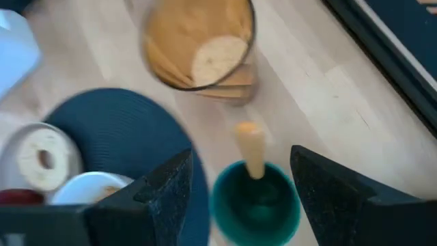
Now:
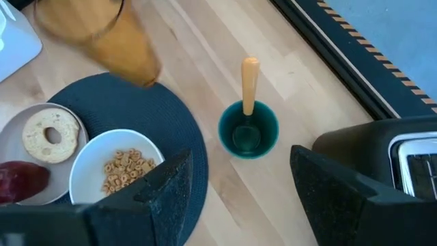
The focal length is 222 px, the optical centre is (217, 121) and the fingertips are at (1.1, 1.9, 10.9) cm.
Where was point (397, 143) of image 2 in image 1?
out of view
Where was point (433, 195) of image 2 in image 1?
out of view
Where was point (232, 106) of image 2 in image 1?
[233, 168]
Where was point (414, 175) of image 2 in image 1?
out of view
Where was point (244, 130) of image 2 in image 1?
[255, 185]
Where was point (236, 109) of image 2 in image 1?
[239, 171]
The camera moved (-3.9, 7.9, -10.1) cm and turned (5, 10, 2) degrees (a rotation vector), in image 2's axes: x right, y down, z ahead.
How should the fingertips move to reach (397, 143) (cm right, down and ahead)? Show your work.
Match in image 1: out of view, so can't triangulate
Estimated depth ≈ 19.8 cm
Right of the camera ≈ 16.2 cm
Down from the camera ≈ 1.9 cm
From the fingertips = (right, down, depth) − fingertips = (16.2, 1.9, 19.8) − (1.1, 1.9, 10.9) = (15.1, 0.0, 8.9) cm
If I closed now, would that point be between the fingertips? no
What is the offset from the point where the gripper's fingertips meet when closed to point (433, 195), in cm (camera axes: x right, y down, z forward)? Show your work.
Match in image 1: out of view, so can't triangulate
Estimated depth ≈ 18.6 cm
Right of the camera ≈ 18.3 cm
Down from the camera ≈ 6.2 cm
From the fingertips = (right, down, depth) − fingertips = (18.3, 6.2, 18.6) − (1.1, 1.9, 10.9) = (17.2, 4.3, 7.7) cm
If I closed now, would that point be between the fingertips? no
